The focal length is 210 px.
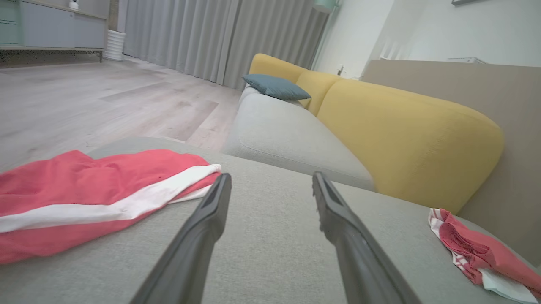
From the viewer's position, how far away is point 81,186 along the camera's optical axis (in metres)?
0.23

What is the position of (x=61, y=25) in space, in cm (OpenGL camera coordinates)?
(-183.8, 119.7, -168.4)

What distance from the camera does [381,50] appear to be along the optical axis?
1712mm

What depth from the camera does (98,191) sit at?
24.1 centimetres

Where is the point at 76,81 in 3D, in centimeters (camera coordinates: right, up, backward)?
(-156.3, 64.6, -159.0)

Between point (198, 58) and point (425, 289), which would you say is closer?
point (425, 289)

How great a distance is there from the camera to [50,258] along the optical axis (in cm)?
18.1

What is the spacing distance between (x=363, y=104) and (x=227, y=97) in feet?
6.86

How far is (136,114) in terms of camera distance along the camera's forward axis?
1406 millimetres

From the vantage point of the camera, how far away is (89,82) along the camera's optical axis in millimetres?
1665

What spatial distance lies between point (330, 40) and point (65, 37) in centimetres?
296.8

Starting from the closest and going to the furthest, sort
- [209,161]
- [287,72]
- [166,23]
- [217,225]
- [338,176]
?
[217,225] < [209,161] < [338,176] < [287,72] < [166,23]

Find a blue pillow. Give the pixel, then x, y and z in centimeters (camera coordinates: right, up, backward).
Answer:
[274,86], at (3.2, 61.6, -169.6)

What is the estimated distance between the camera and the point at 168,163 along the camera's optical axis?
32.0 cm

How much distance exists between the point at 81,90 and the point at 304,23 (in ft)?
10.33

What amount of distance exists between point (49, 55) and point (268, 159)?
286.1 cm

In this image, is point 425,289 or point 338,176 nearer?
point 425,289

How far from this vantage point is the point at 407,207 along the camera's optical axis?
0.52m
